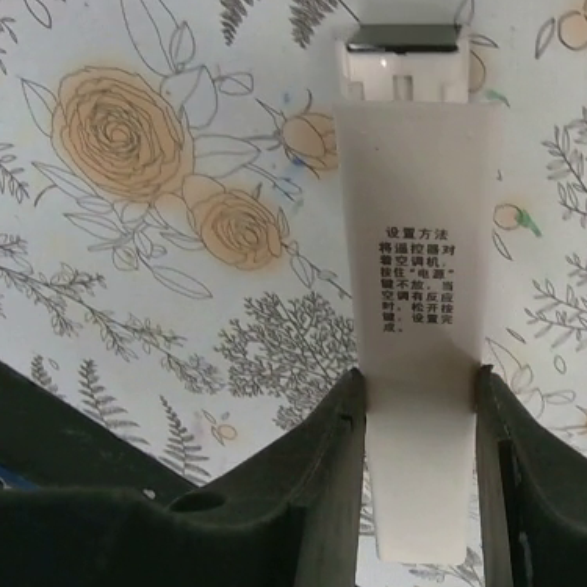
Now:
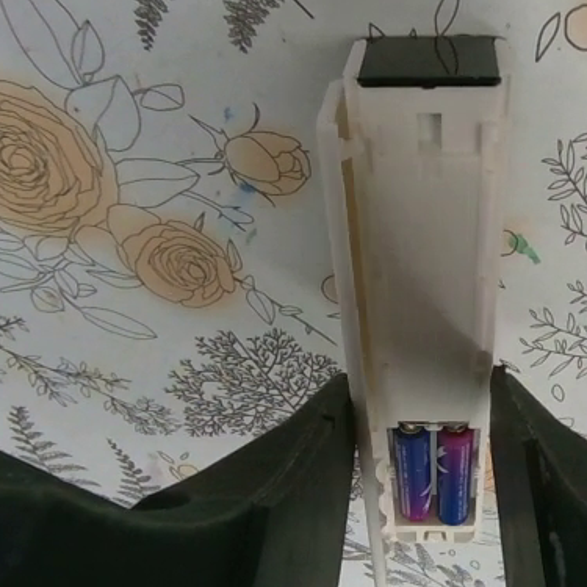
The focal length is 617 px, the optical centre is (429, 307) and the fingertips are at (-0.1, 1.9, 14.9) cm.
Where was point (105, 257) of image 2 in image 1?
[177, 221]
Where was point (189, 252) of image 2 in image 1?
[246, 218]
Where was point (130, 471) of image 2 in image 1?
[176, 430]
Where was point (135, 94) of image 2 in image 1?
[215, 81]
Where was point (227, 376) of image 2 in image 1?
[269, 337]
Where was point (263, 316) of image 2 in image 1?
[303, 280]
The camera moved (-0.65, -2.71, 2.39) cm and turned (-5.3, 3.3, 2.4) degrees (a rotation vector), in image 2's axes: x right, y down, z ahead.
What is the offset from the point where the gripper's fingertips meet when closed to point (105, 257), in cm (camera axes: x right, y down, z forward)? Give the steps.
In image 1: (177, 221)
Lens distortion: small
Without the rotation = (177, 221) rotated by (5.3, -3.3, -2.4) degrees = (125, 171)
Parallax in y = 171 - 257 = -86 px
Pixels from centre = 171 - 307 = -136 px
Depth = (focal length * move down - pixels from centre * move ahead) / parallax = (617 * (-2.71) - (-136) * 2.39) / (-86) = (-1672.07 - (-325.04)) / (-86) = -1347.03 / (-86) = 15.7 cm
Right of the camera = (x - centre x) * depth / focal length = (105 - 429) * 15.7 / 617 = -8.2 cm
Down from the camera = (y - centre y) * depth / focal length = (257 - 307) * 15.7 / 617 = -1.3 cm
Offset = (right, down, depth) - fingertips = (-8.2, -1.3, 15.7) - (-0.1, 1.9, 14.9) = (-8.1, -3.2, 0.8) cm
Is that point where the fingertips would close? no
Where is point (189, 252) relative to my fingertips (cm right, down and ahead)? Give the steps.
In image 1: (246, 218)
Lens distortion: small
Without the rotation = (246, 218) rotated by (5.3, -3.3, -2.4) degrees = (198, 165)
Parallax in y = 165 - 252 = -87 px
Pixels from centre = 165 - 307 = -142 px
Depth = (focal length * move down - pixels from centre * move ahead) / parallax = (617 * (-2.71) - (-142) * 2.39) / (-87) = (-1672.07 - (-339.38)) / (-87) = -1332.69 / (-87) = 15.3 cm
Right of the camera = (x - centre x) * depth / focal length = (189 - 429) * 15.3 / 617 = -6.0 cm
Down from the camera = (y - centre y) * depth / focal length = (252 - 307) * 15.3 / 617 = -1.4 cm
Offset = (right, down, depth) - fingertips = (-6.0, -1.4, 15.3) - (-0.1, 1.9, 14.9) = (-5.9, -3.3, 0.4) cm
Is that point where the fingertips would close? no
